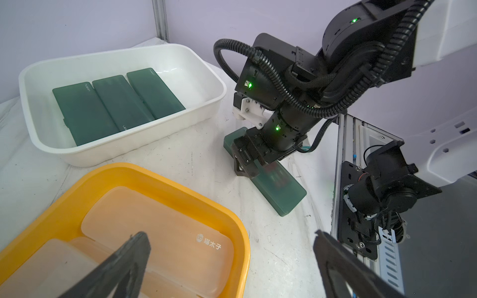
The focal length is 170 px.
- tcp to the yellow tray seen at (x=180, y=187) along the approach axis, how far
Report lengths in meters. Just the number.
= 0.133
- sideways offset the yellow tray seen at (x=180, y=187) vs gripper
Report lengths in meters. Just the number. Use signs: + is right.
= -0.079
